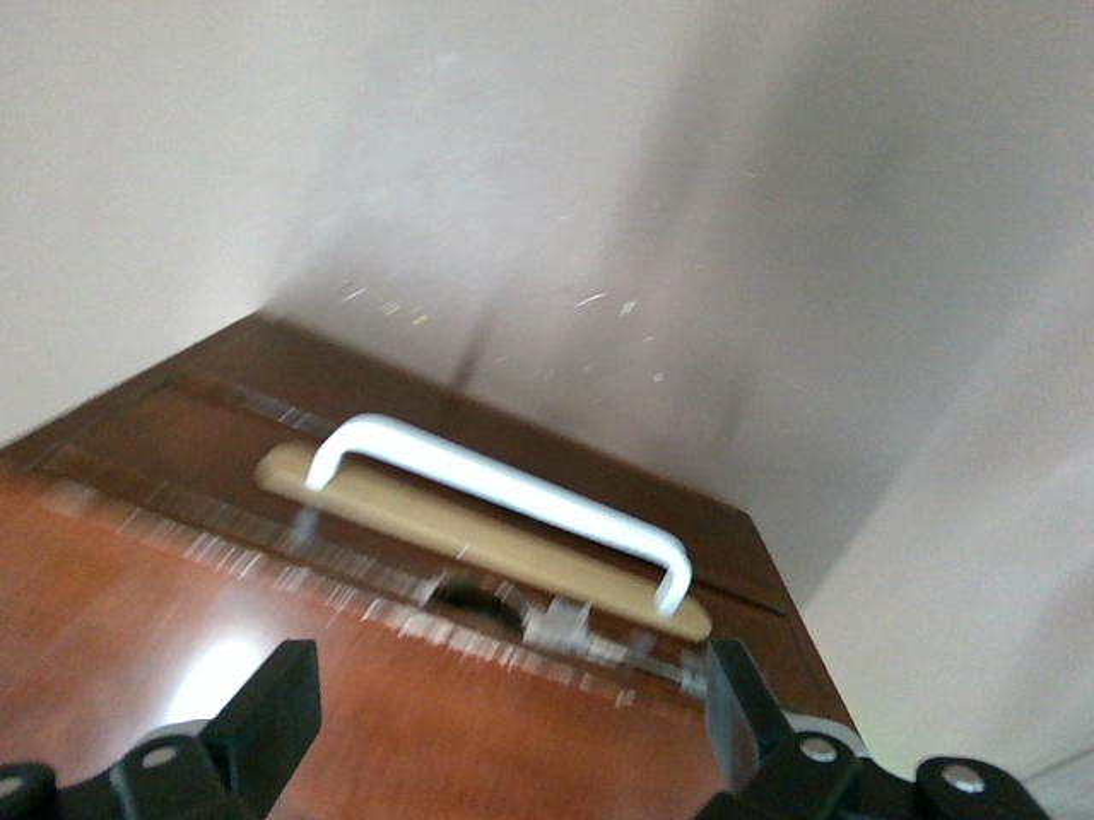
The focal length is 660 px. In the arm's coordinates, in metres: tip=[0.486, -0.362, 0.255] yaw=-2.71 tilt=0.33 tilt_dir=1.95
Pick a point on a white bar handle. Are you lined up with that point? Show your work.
White bar handle: at (400, 445)
Going straight down, the gripper lands at: (541, 344)
Gap right in the image ~ -0.051 m
Gap up in the image ~ 0.008 m (measured in the arm's xy plane; from this camera angle, the point appears below the landing spot)
Image right, in the arm's axes = (cos(yaw), sin(yaw)) = (cos(-2.71), sin(-2.71)) = (-0.908, -0.418)
Image up, in the arm's axes = (-sin(yaw), cos(yaw)) = (0.418, -0.908)
Move = gap right * image right + gap up * image up = -0.051 * (-0.908, -0.418) + 0.008 * (0.418, -0.908) = (0.050, 0.014) m
New position = tip + move = (0.486, -0.362) + (0.050, 0.014) = (0.536, -0.348) m
Distance to move = sqrt(0.050**2 + 0.014**2) = 0.052 m
Lined up (within 0.02 m)? 0.052 >= 0.02, so no
